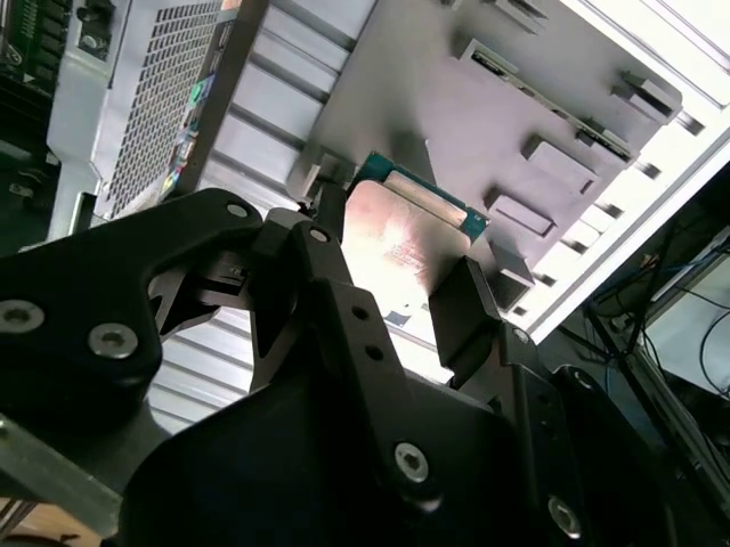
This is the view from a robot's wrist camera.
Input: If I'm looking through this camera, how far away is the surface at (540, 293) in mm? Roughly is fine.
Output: 415 millimeters
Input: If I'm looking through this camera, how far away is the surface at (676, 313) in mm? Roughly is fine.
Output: 1290 millimeters
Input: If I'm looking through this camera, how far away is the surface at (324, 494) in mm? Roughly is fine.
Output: 61 millimeters
